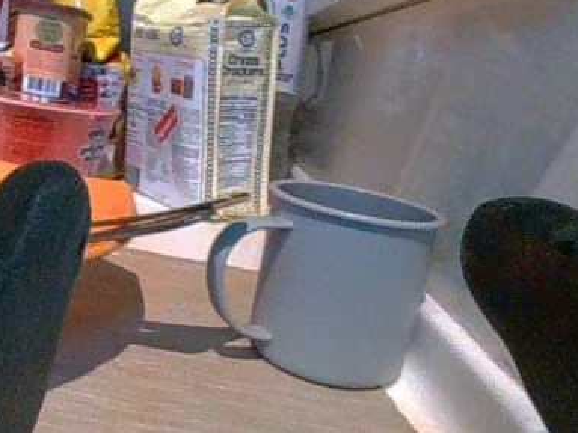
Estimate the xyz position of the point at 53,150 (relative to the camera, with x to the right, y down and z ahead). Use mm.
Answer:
(-184, -52, 459)

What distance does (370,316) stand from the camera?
0.273 m

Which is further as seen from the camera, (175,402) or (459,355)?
(459,355)

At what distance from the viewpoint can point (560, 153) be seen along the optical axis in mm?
238

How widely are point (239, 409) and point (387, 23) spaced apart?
0.327 metres

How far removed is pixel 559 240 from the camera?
0.084 metres

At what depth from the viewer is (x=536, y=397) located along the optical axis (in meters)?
0.093

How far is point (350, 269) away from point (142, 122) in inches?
14.30

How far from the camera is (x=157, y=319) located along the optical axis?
1.023 ft

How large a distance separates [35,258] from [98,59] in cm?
55.2

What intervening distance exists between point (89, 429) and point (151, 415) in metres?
0.024

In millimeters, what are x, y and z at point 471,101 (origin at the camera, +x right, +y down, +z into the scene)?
(92, -58, 314)

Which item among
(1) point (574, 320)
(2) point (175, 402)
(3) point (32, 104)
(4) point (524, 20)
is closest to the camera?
(1) point (574, 320)

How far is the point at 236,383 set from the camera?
265 millimetres

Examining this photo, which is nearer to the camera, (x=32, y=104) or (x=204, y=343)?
(x=204, y=343)

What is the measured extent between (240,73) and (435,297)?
278 millimetres

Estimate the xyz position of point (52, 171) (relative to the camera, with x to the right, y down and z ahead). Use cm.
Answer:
(-3.6, -0.7, 8.8)

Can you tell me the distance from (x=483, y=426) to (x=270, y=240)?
0.114 metres

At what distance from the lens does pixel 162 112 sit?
54.4 centimetres

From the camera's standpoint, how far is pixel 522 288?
9.2 cm

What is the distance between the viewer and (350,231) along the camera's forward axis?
26.0 centimetres

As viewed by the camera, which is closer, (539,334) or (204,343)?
(539,334)

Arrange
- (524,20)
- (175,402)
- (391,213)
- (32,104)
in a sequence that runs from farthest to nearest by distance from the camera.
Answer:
(32,104), (391,213), (524,20), (175,402)
